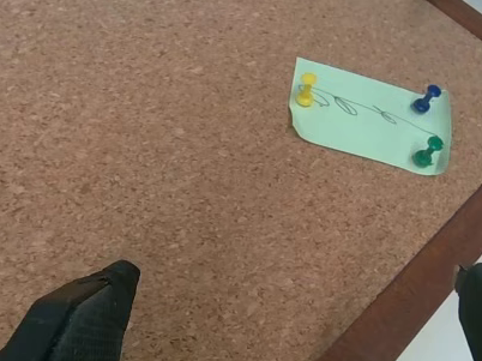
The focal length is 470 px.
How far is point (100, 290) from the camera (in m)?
0.086
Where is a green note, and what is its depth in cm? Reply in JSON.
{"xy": [361, 116], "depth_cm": 20.0}
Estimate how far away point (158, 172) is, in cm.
16.5
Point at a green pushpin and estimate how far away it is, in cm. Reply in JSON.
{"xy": [422, 158], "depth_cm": 19.3}
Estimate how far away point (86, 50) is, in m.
0.186
